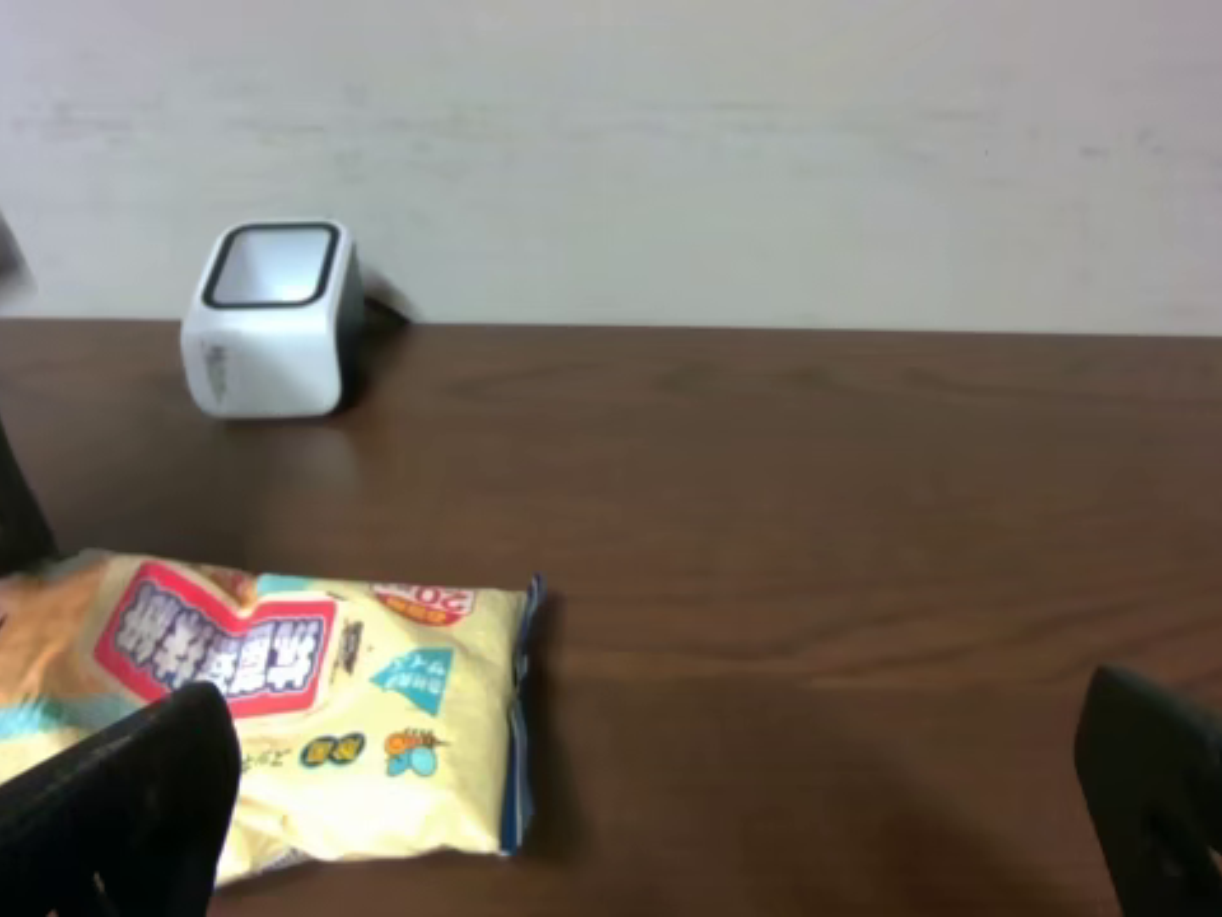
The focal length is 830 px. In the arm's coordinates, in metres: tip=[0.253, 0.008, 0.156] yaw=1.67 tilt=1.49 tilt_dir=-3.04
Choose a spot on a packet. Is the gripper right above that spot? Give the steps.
Packet: at (362, 671)
Spot straight below the gripper: below the picture
Gap right in the picture ≈ -0.091 m
Gap up in the picture ≈ 0.129 m
Picture right, in the arm's axes = (cos(yaw), sin(yaw)) = (cos(1.67), sin(1.67)) = (-0.099, 0.995)
Picture up, in the arm's axes = (-sin(yaw), cos(yaw)) = (-0.995, -0.099)
Move = gap right × picture right + gap up × picture up = -0.091 × (-0.099, 0.995) + 0.129 × (-0.995, -0.099) = (-0.119, -0.103) m
Target = tip + move = (0.253, 0.008) + (-0.119, -0.103) = (0.134, -0.095) m
Length of the move = √((-0.119)² + (-0.103)²) = 0.157 m
Lined up (within 0.02 m)? 0.157 ≥ 0.02, so no
